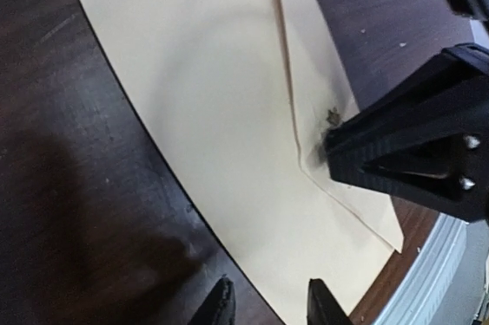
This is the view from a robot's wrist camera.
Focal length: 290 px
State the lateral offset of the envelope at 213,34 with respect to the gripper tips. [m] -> left 0.023
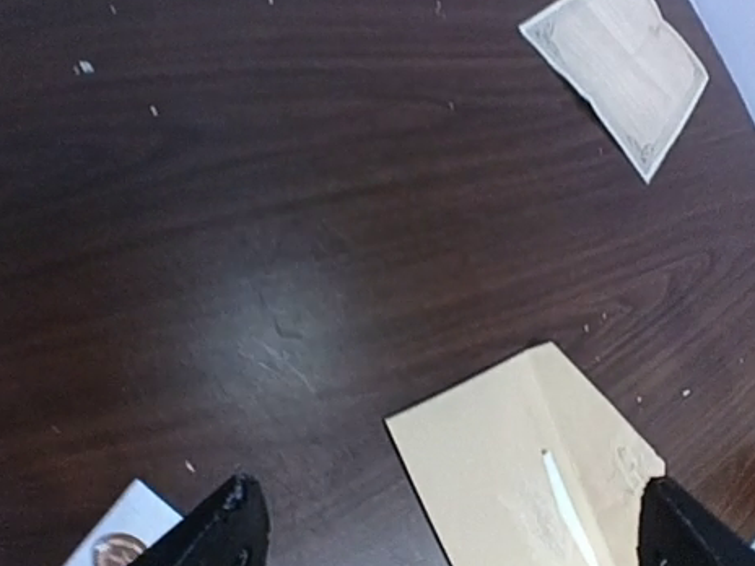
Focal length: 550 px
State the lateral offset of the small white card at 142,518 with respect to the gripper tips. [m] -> left 0.152
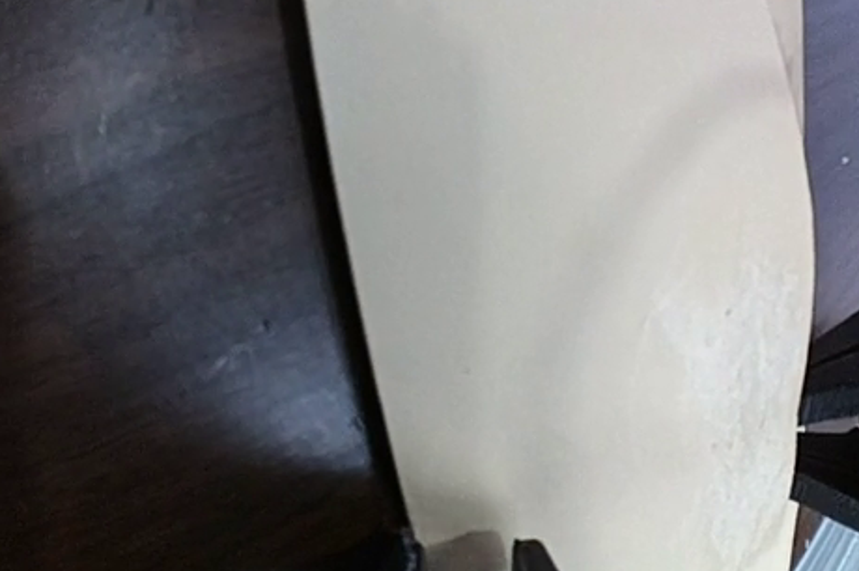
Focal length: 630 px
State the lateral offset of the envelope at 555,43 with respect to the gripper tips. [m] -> right 0.015
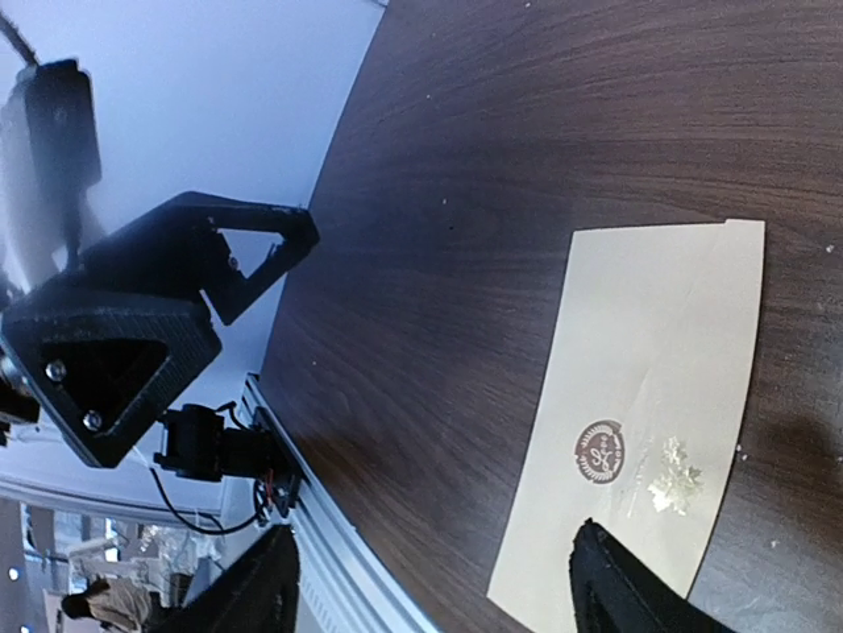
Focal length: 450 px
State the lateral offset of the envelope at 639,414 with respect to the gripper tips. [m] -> right 0.096
